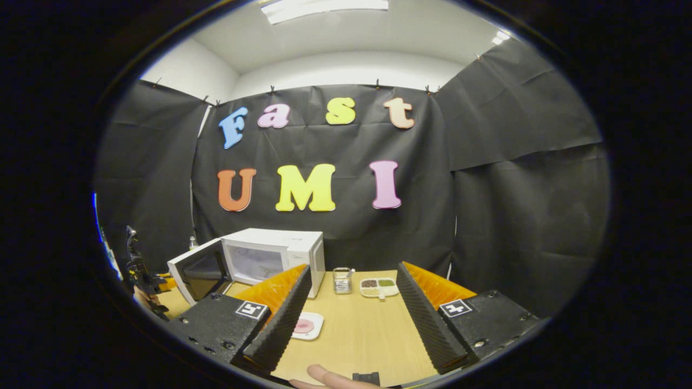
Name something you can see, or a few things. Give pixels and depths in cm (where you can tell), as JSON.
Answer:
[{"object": "microwave", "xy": [294, 246], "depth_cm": 59.3}, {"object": "divided condiment tray", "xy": [378, 286], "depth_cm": 65.4}, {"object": "wire cutlery basket", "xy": [341, 280]}, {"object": "open door", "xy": [197, 270]}, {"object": "plate", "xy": [312, 330]}]

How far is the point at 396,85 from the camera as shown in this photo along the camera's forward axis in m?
1.101

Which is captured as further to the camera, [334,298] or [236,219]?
[236,219]

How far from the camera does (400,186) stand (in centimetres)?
96.5

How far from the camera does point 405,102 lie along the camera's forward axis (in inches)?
40.75

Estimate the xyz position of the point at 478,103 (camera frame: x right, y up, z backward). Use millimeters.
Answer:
(721, 595, -608)

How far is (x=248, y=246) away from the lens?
22.79 inches

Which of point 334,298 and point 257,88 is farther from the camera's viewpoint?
point 257,88

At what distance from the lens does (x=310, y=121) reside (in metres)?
0.988

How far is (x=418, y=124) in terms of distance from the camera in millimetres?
997

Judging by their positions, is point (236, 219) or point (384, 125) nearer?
point (236, 219)

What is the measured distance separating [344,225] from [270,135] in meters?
0.771

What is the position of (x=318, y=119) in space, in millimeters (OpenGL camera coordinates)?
(-189, 570, -997)

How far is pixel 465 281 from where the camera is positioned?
0.722 m

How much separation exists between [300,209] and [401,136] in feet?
2.625

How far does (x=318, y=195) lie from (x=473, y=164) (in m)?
0.899

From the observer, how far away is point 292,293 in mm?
87

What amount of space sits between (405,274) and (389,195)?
2.878 ft
